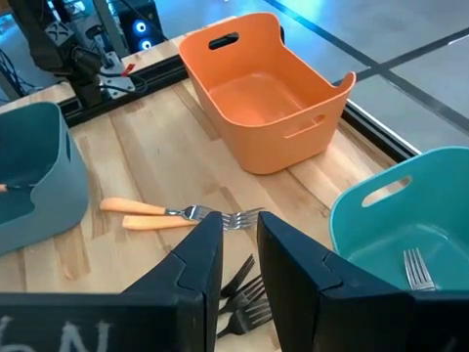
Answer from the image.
Query: I need to center on the silver utensil at (418,277). Shift left or right?
[A] right
[B] left
Result: [A] right
Query: Would the hand remain short of the silver utensil at (418,277) following a 10 cm forward move along its axis?
[A] No
[B] Yes
Result: [B] Yes
Query: For alignment with the blue bin at (455,215), what lateral step should the arm take?
[A] 26 cm to the left
[B] 26 cm to the right
Result: [B] 26 cm to the right
Query: Where does the thin black utensil at (230,289) lie vertically with respect to the gripper's line of approach, according to the wrist camera?
[A] 20 cm down
[B] 20 cm up
Result: [A] 20 cm down
